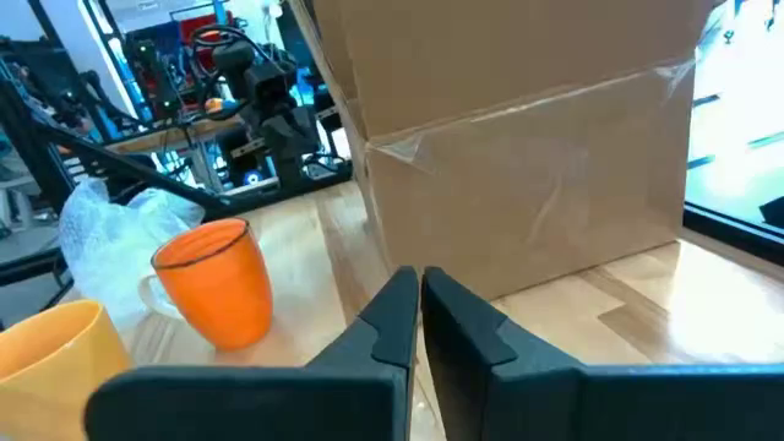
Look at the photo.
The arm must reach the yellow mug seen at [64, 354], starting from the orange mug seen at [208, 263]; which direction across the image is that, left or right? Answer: left
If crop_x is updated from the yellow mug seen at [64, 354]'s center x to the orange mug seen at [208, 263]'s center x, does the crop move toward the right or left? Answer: right
